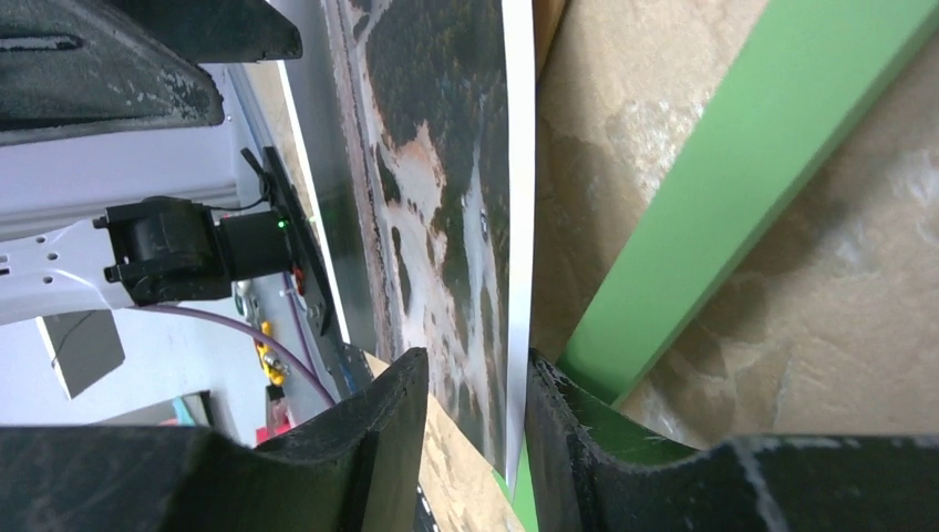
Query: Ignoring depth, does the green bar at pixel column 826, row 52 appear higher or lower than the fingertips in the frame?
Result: higher
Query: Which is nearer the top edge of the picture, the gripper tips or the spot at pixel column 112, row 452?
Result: the gripper tips
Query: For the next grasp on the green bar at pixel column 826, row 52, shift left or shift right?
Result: right
